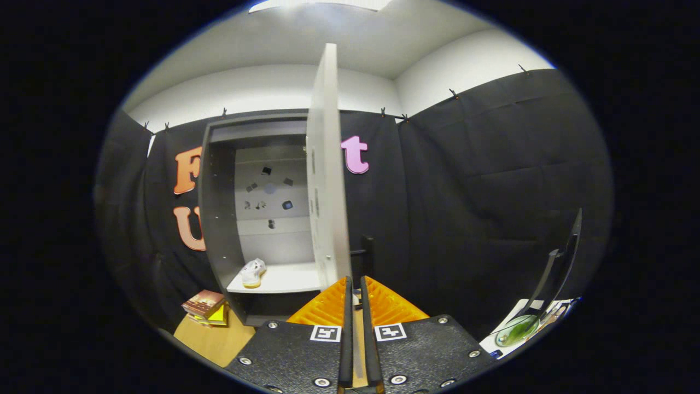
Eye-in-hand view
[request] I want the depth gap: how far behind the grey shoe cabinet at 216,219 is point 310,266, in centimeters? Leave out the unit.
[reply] 21.8
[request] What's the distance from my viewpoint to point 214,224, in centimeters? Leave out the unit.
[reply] 47.8
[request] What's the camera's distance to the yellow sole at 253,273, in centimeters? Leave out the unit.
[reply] 51.5
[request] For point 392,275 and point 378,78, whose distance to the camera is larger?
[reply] point 378,78
